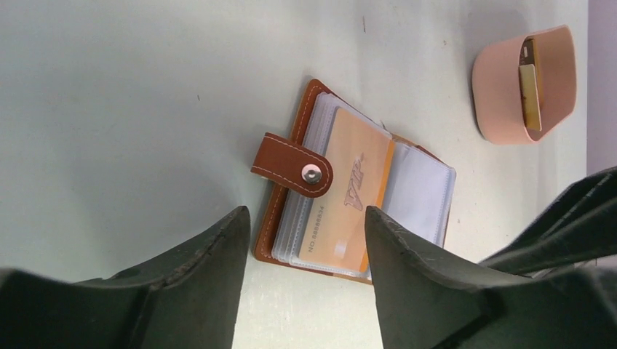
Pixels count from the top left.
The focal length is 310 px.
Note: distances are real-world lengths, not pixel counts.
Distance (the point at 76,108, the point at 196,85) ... 46 mm
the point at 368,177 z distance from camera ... 191 mm
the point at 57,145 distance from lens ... 111 mm
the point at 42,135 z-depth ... 108 mm
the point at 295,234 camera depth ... 158 mm
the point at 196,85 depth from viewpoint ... 141 mm
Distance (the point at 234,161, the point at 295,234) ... 47 mm
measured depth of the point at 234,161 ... 153 mm
